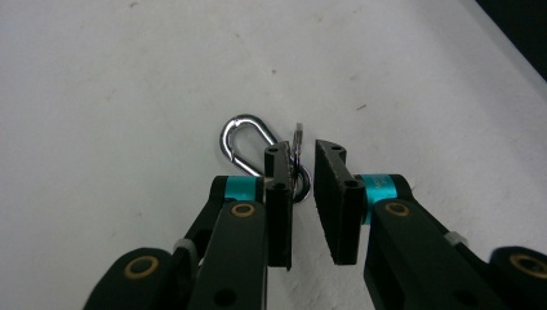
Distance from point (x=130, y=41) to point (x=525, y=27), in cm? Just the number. 18.3
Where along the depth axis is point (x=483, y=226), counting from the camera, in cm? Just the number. 11.3
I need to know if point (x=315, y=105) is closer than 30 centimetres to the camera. Yep.
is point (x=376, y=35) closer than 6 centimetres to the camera Nope.
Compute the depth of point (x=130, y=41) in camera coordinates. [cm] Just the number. 14.4
